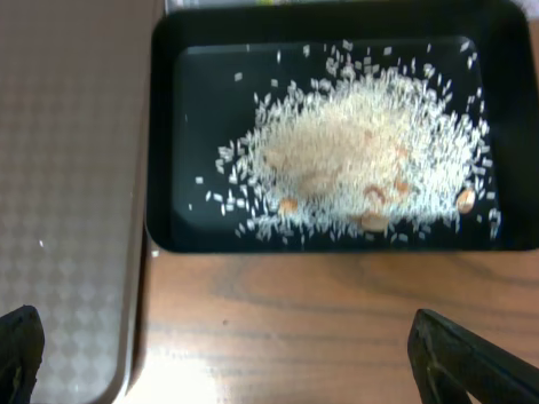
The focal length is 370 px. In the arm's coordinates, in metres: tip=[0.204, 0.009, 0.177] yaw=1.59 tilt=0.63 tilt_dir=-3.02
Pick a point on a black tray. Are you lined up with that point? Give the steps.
Black tray: at (213, 44)
Where the gripper would land if lowered vertically: (239, 300)
Offset right in the image: about -0.022 m
Offset up in the image: about 0.209 m
Image right, in the arm's axes = (cos(yaw), sin(yaw)) = (cos(1.59), sin(1.59)) = (-0.019, 1.000)
Image up, in the arm's axes = (-sin(yaw), cos(yaw)) = (-1.000, -0.019)
Move = offset right * image right + offset up * image up = -0.022 * (-0.019, 1.000) + 0.209 * (-1.000, -0.019) = (-0.209, -0.026) m
Goal = tip + move = (0.204, 0.009) + (-0.209, -0.026) = (-0.005, -0.017) m
Distance to move = sqrt((-0.209)^2 + (-0.026)^2) = 0.211 m
Lined up (within 0.02 m)? 0.211 >= 0.02, so no
